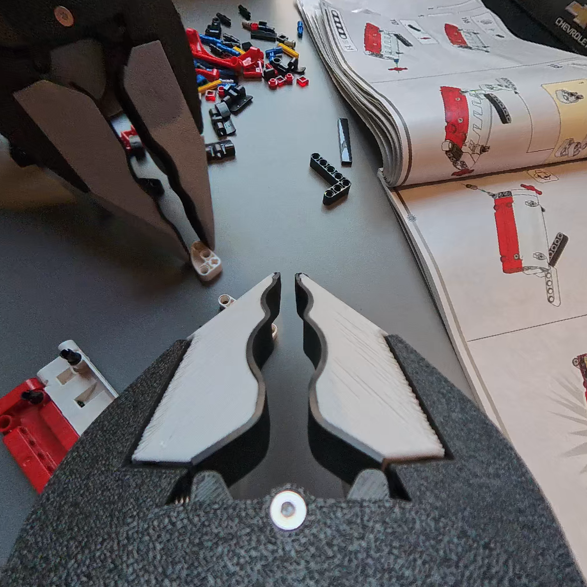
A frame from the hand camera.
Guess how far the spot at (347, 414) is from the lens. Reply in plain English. The camera sees the spot at (347, 414) at a depth of 71 millimetres.
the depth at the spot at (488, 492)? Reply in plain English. The spot at (488, 492) sits 56 millimetres from the camera.
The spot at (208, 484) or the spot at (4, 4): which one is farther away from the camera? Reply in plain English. Checking the spot at (208, 484) against the spot at (4, 4), the farther from the camera turns out to be the spot at (4, 4).
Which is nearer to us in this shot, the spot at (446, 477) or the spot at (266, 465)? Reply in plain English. The nearer to the camera, of the spot at (446, 477) and the spot at (266, 465), is the spot at (446, 477).
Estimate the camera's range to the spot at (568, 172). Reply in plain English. The depth at the spot at (568, 172) is 239 millimetres.
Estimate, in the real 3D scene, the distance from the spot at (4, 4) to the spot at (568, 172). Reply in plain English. In the real scene, the spot at (4, 4) and the spot at (568, 172) are separated by 329 millimetres, point to point.
